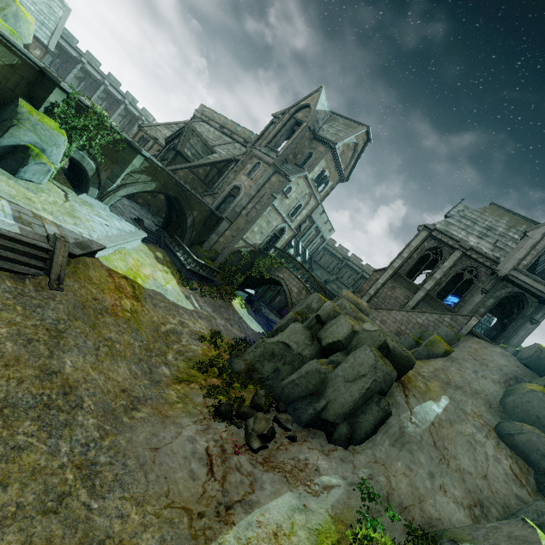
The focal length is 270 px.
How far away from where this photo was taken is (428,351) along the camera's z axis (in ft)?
59.1

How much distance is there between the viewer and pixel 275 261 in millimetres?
28654

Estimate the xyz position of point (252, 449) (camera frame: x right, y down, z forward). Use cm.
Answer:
(-66, 587, 916)

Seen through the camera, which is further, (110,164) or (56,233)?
(110,164)

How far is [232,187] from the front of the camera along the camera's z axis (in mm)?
29592

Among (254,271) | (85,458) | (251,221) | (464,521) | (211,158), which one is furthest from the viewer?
(211,158)

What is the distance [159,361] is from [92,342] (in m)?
3.40

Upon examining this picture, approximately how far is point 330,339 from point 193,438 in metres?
7.55

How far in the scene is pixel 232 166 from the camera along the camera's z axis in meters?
32.5

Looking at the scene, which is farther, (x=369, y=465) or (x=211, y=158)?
(x=211, y=158)

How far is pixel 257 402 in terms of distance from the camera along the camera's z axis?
11.3 meters

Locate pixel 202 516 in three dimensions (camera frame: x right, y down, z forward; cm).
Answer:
(-175, 605, 684)

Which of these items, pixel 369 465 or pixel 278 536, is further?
pixel 369 465

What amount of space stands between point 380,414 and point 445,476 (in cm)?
294

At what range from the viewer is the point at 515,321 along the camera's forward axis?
22139 millimetres

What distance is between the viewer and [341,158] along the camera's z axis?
30.6 metres

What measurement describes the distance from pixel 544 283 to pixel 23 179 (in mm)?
34320

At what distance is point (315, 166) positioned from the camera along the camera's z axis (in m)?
28.4

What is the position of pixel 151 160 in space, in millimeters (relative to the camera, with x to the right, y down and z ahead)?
(-8699, -8103, 19696)

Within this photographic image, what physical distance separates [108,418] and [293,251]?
32.9 metres

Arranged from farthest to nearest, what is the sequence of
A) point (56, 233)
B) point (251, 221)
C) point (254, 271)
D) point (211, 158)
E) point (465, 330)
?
point (211, 158), point (254, 271), point (251, 221), point (465, 330), point (56, 233)

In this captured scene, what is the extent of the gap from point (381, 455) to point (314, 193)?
26380 millimetres

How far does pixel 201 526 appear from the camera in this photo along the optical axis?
21.7 ft
